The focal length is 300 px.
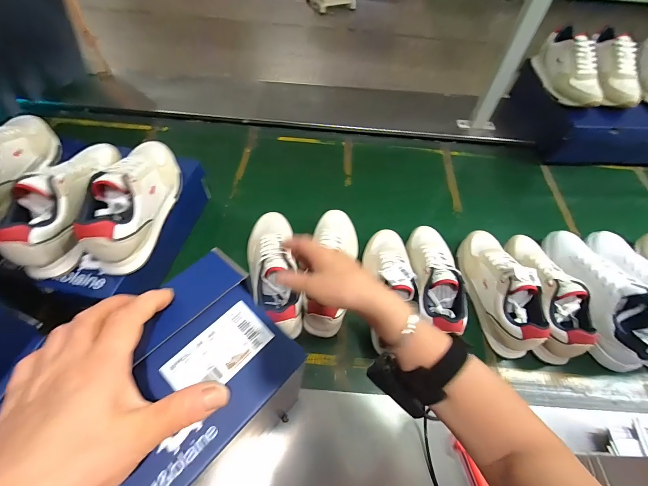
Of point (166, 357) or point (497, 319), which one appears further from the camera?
point (497, 319)

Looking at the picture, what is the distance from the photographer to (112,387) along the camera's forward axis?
0.570 feet

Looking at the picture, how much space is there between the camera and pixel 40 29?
0.81 meters

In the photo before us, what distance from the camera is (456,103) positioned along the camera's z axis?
3.203ft

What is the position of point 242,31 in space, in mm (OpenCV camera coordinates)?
(-594, -1538, 2206)

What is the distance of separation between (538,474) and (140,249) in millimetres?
587

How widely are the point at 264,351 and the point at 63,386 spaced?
11.5 centimetres

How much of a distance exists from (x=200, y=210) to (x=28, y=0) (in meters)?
0.69

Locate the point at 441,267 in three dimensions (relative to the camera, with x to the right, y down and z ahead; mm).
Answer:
(222, 47, 574)

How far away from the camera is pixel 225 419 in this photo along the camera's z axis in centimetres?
20.2

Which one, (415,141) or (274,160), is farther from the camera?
(415,141)

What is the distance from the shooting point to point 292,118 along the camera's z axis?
3.856 ft

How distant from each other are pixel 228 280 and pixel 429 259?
44.4 cm

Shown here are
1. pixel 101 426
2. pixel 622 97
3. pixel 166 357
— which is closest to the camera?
pixel 101 426

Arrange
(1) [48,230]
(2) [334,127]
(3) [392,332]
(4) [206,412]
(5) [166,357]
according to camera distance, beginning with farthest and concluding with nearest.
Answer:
(2) [334,127] → (1) [48,230] → (3) [392,332] → (5) [166,357] → (4) [206,412]

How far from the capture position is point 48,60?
0.85m

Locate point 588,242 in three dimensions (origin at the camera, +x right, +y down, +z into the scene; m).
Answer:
(0.659, -0.002, 0.755)

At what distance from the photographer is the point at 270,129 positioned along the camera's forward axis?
0.94m

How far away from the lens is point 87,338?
0.19 m

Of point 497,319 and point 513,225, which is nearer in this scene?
point 497,319

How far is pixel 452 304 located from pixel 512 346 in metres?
0.13

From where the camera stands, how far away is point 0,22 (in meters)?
0.71

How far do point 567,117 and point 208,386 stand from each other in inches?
40.68
